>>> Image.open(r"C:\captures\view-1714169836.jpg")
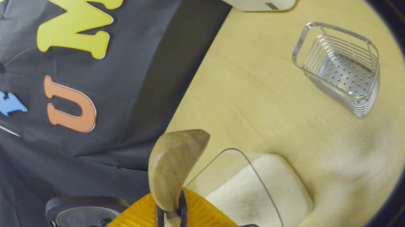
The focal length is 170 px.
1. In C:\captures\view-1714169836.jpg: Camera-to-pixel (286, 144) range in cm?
26.3 cm.
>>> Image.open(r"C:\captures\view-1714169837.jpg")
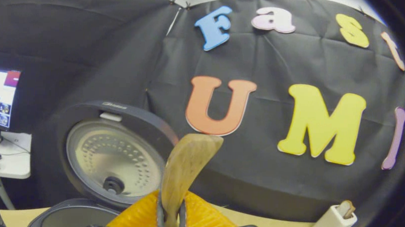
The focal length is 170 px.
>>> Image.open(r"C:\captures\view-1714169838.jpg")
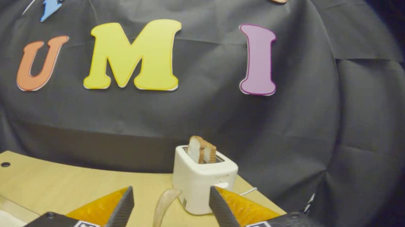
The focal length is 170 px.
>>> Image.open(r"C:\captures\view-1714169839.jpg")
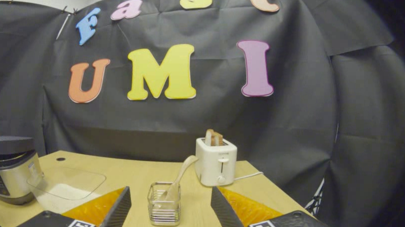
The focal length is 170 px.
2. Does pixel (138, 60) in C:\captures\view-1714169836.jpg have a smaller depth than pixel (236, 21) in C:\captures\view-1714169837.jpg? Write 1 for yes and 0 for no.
1
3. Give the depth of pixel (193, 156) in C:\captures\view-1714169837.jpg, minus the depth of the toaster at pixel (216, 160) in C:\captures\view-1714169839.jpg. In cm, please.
-39.8 cm.
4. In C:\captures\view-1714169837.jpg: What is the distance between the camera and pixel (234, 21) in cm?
86.5 cm.
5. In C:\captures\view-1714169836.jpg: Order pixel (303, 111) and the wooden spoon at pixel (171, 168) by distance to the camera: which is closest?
The wooden spoon at pixel (171, 168).
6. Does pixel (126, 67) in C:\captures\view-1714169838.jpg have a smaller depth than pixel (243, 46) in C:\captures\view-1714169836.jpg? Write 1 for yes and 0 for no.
0
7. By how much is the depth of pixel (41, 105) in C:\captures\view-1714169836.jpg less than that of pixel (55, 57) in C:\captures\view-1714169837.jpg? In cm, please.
17.2 cm.
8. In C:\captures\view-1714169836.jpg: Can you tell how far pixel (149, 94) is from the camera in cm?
62.6 cm.
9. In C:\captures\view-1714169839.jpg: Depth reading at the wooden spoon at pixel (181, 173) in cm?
36.1 cm.
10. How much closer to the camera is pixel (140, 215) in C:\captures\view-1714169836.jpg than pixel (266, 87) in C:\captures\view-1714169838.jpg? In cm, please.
46.0 cm.
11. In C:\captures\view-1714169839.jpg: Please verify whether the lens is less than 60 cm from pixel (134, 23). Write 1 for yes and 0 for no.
0
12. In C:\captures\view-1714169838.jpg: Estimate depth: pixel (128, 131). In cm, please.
49.9 cm.
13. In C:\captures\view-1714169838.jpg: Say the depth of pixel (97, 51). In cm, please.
48.5 cm.
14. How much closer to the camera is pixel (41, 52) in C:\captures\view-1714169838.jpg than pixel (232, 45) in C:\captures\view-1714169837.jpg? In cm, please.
40.0 cm.
